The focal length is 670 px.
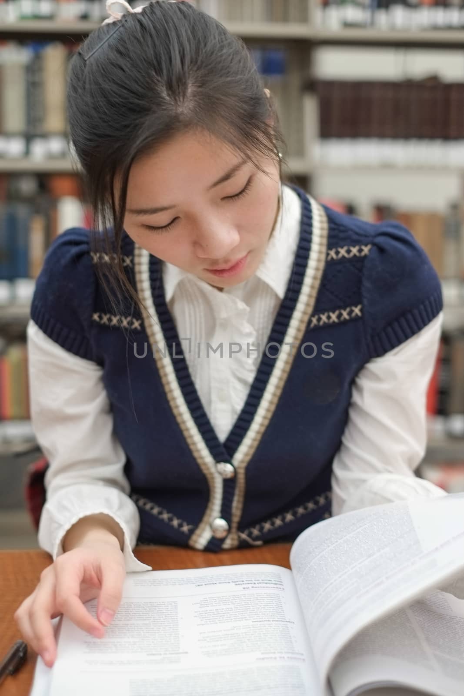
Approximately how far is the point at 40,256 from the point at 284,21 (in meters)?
0.97

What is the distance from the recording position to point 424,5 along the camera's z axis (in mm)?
1868

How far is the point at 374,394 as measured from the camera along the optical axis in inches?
31.8

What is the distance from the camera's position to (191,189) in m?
0.58

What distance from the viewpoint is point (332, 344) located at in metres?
0.80

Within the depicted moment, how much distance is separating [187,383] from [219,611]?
0.29 metres

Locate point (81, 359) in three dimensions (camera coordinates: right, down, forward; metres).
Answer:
(-0.19, 0.01, 0.83)

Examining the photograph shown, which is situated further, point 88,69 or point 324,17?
point 324,17

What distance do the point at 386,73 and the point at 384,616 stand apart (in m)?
2.33

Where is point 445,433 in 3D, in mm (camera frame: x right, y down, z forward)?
(648, 260, 2021)

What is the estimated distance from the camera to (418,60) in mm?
2396

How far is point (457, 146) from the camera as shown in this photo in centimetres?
191

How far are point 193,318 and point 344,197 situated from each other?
1.76 meters

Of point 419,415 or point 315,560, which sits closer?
point 315,560

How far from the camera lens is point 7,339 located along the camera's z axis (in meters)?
2.14

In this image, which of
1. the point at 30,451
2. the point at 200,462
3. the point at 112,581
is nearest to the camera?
the point at 112,581

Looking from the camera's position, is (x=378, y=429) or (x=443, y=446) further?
(x=443, y=446)

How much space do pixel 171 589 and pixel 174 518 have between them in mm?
222

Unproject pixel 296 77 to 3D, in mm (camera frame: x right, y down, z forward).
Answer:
(200, -834, 2057)

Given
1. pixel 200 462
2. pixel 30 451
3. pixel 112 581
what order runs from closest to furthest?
1. pixel 112 581
2. pixel 200 462
3. pixel 30 451

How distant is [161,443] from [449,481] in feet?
4.91

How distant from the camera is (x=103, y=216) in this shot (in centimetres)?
66

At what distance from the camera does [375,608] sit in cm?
47
